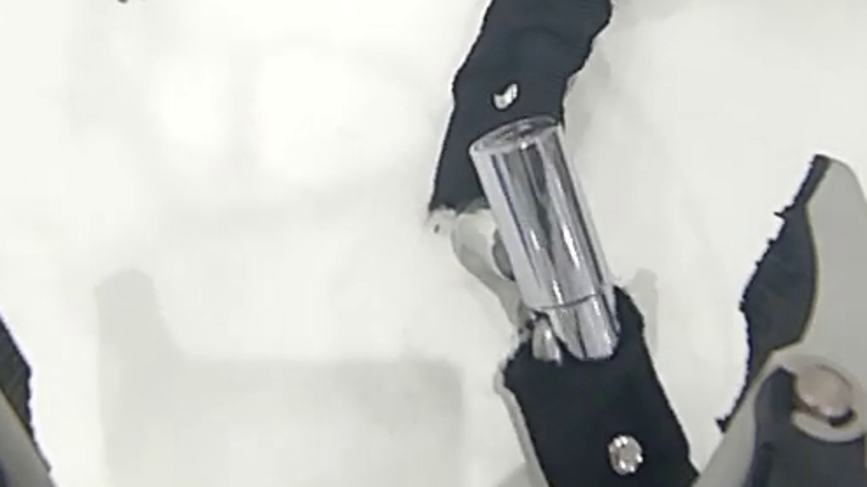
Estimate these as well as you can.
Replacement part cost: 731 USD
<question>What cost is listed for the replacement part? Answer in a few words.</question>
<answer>731 USD</answer>
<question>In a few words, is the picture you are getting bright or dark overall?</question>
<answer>Bright overall</answer>
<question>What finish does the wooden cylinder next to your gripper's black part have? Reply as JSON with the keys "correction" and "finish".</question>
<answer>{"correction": "The cylinder does not look wooden; it looks like silver metal", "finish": "shiny and reflective"}</answer>
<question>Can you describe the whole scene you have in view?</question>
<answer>A shiny silver cylinder sits among black and pale grey gripper parts, in front of a plain white background. More gripper parts show at the left and right edges, and soft grey shadows fall across the white.</answer>
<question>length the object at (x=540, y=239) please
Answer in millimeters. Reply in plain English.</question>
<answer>In the real world, the longest dimension of the object at (x=540, y=239) is about 49 millimetres.</answer>
